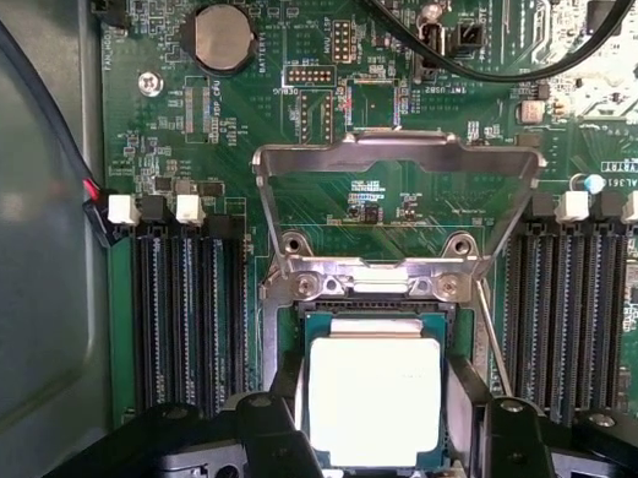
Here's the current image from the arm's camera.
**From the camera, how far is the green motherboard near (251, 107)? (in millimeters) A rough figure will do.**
159

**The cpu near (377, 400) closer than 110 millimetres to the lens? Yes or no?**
no

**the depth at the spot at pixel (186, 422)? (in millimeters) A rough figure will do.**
101

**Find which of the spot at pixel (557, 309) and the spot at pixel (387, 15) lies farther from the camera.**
spot at pixel (557, 309)

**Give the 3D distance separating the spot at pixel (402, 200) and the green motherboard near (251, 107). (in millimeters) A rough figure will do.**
58

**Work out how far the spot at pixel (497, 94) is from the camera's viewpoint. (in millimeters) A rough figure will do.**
155

